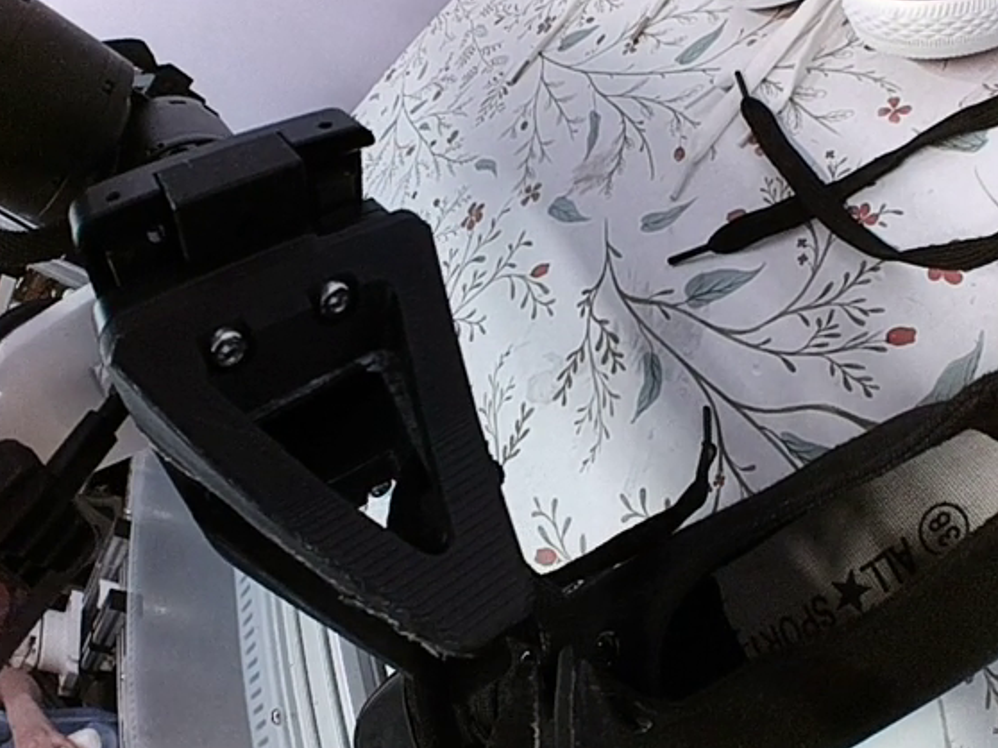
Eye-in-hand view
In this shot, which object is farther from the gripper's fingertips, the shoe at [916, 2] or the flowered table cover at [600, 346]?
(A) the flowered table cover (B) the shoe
B

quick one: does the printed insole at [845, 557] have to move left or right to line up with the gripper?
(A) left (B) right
A

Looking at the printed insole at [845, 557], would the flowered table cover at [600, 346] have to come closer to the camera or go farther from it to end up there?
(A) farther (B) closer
B

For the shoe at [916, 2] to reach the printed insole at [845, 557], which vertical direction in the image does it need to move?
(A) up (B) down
B

